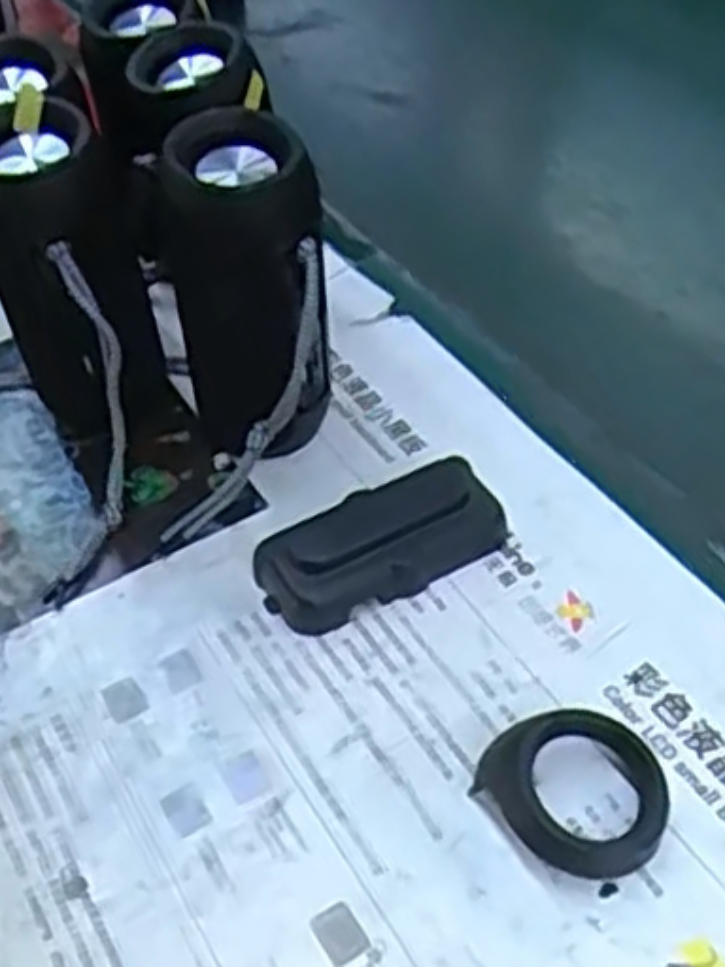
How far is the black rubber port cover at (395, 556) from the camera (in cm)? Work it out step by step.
Edges: (264, 604), (491, 491)
True size ≈ 11.0 cm
Apparent size = √((491 − 264)² + (604 − 491)²) = 254 px
Focal length ≈ 1170 px
Distance from the camera = focal length × true size / apparent size = 1170 × 11.0 / 254 = 50.7 cm
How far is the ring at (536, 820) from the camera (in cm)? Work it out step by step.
Edges: (511, 725), (652, 857)
True size ≈ 6.8 cm
Apparent size = √((652 − 511)² + (857 − 725)²) = 193 px
Distance from the camera = focal length × true size / apparent size = 1170 × 6.8 / 193 = 41.2 cm
